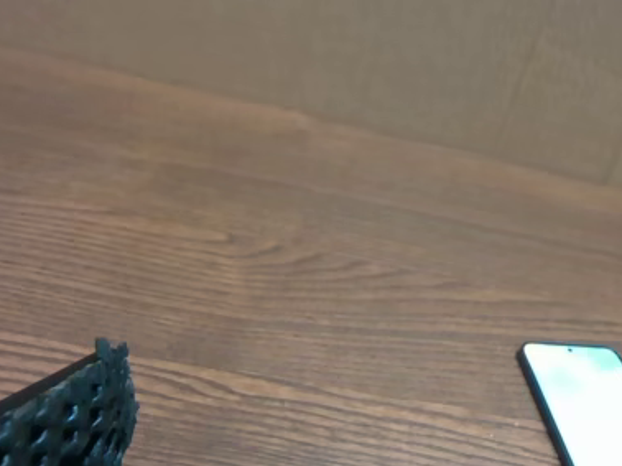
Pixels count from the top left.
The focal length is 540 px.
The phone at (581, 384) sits 28.3 cm from the gripper's fingertips.
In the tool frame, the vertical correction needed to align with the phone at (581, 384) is 18.6 cm down.
